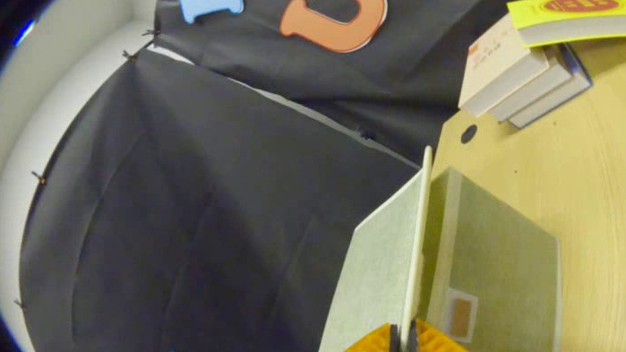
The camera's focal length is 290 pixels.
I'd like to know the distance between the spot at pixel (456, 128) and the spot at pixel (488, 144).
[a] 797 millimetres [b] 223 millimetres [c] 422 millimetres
b
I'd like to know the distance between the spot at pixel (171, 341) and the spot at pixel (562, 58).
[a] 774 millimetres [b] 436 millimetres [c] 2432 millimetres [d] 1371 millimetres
d
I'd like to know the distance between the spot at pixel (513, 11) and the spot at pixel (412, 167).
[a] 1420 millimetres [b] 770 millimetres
b
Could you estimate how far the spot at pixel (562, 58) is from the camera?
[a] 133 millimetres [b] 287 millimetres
b
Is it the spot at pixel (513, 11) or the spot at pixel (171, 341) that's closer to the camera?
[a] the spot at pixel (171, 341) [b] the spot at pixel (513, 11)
b
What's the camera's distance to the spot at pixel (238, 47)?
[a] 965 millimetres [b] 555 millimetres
a
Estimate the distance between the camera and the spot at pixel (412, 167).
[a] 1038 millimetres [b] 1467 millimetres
a
